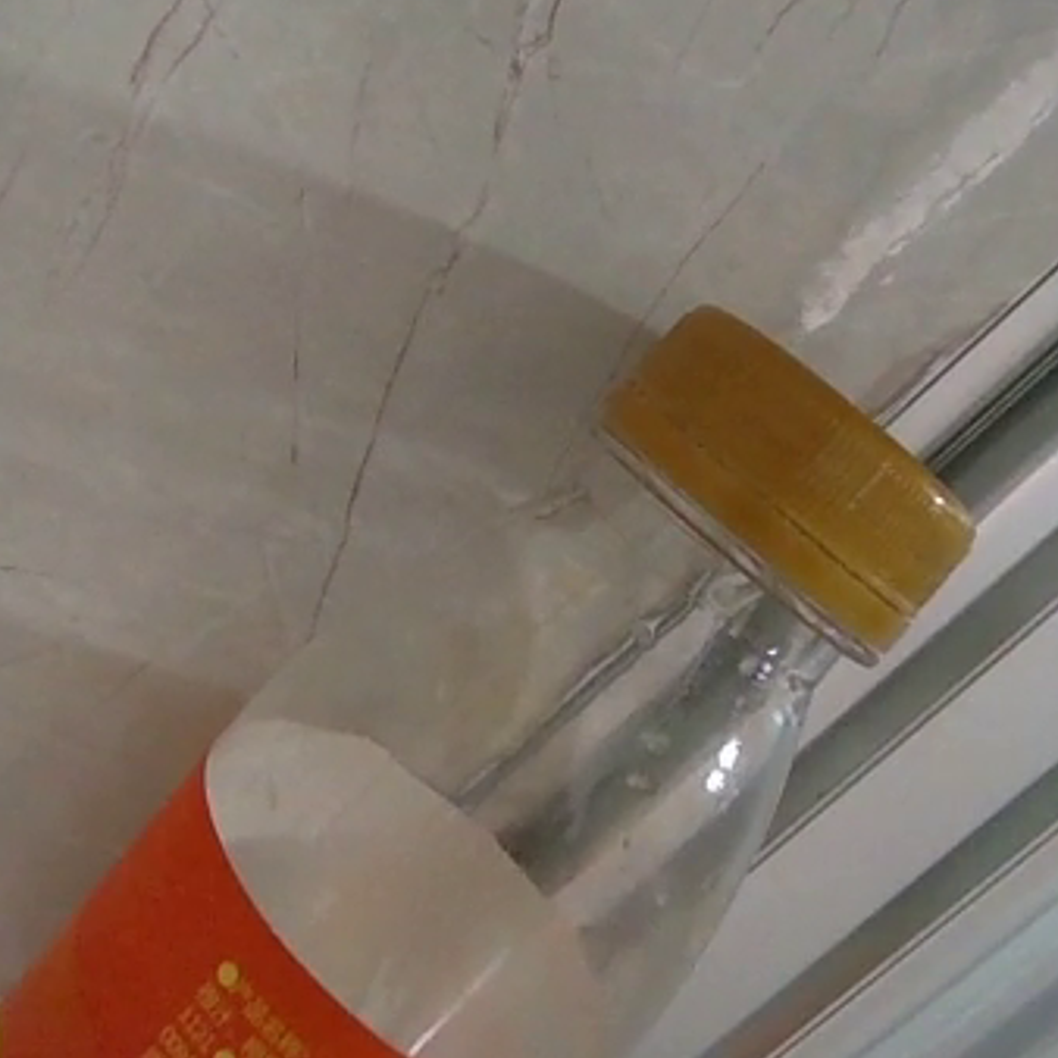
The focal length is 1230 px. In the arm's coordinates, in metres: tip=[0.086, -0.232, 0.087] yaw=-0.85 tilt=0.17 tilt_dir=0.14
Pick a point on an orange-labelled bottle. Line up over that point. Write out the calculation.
Orange-labelled bottle: at (323, 1012)
Where the gripper would land: (513, 652)
Offset right in the picture ~ -0.021 m
Offset up in the picture ~ -0.018 m
Picture right, in the arm's axes = (cos(yaw), sin(yaw)) = (cos(-0.85), sin(-0.85)) = (0.660, -0.751)
Picture up, in the arm's axes = (-sin(yaw), cos(yaw)) = (0.751, 0.660)
Move = offset right * picture right + offset up * picture up = -0.021 * (0.660, -0.751) + (-0.018) * (0.751, 0.660) = (-0.027, 0.004) m
New position = tip + move = (0.086, -0.232) + (-0.027, 0.004) = (0.059, -0.228) m
Distance to move = sqrt((-0.027)**2 + 0.004**2) = 0.027 m
Lined up before moving (within 0.02 m)? 0.027 >= 0.02, so no
